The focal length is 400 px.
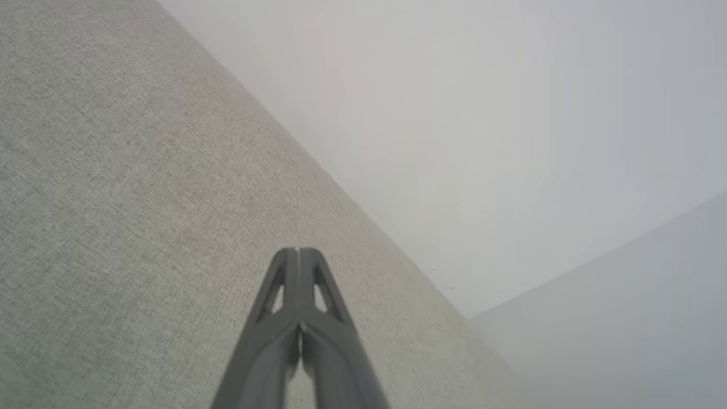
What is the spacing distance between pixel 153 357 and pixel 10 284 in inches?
2.61

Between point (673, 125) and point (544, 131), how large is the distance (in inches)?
7.25

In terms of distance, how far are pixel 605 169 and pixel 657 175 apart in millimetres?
84

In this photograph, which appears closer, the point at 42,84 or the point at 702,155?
the point at 42,84

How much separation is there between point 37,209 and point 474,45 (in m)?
0.57

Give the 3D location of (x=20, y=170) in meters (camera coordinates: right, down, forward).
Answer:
(-0.157, -0.015, 0.160)

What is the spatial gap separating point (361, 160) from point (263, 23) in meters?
0.27

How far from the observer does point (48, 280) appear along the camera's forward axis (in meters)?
0.15

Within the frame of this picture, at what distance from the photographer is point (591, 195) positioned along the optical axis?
73.0cm

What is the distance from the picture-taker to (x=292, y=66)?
1.957 ft

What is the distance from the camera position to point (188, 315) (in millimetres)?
194

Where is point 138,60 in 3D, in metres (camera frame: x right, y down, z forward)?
(-0.172, -0.112, 0.281)

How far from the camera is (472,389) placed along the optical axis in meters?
0.42

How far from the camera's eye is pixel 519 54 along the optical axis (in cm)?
59.6

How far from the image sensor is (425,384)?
0.35m

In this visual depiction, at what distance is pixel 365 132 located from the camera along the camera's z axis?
2.159 feet

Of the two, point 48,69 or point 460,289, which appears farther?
point 460,289

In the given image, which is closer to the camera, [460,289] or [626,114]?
[626,114]

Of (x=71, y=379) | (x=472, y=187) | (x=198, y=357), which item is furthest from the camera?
(x=472, y=187)

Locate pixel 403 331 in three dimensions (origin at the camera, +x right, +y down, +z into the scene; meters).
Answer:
(0.034, 0.112, 0.368)

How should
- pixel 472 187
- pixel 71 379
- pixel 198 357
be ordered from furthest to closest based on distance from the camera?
pixel 472 187 > pixel 198 357 > pixel 71 379

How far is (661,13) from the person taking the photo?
0.55 metres

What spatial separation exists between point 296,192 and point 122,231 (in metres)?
0.18
